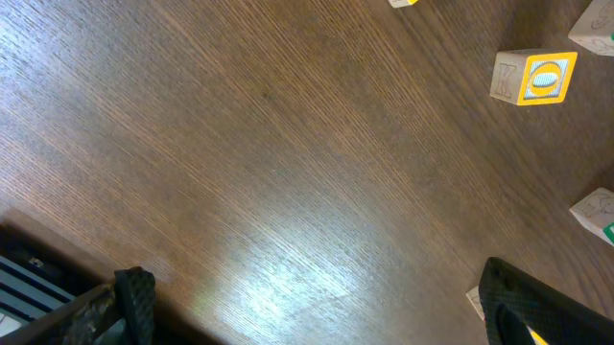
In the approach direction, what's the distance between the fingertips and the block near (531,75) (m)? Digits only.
0.124

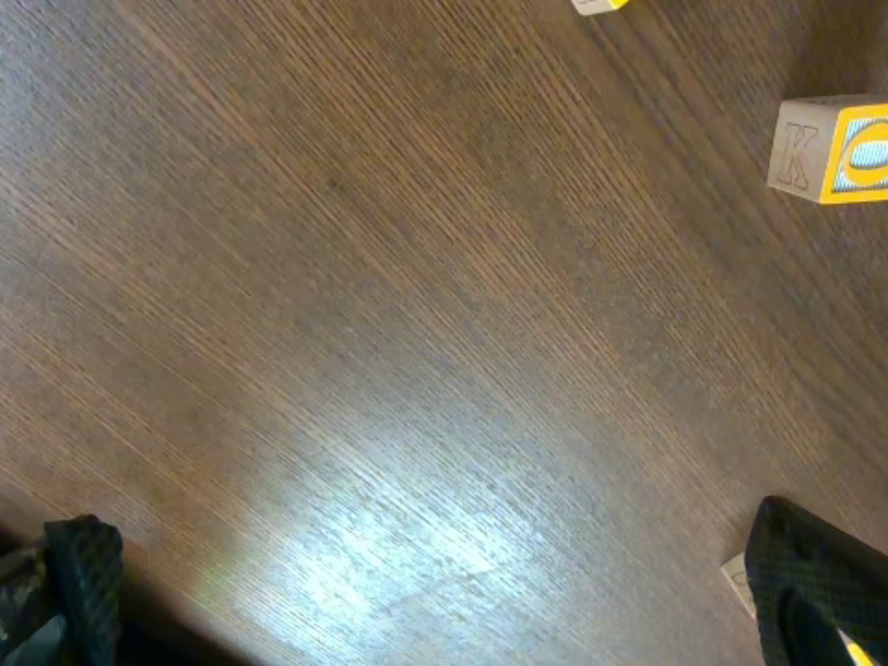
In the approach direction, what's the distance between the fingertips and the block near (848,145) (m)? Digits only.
0.124

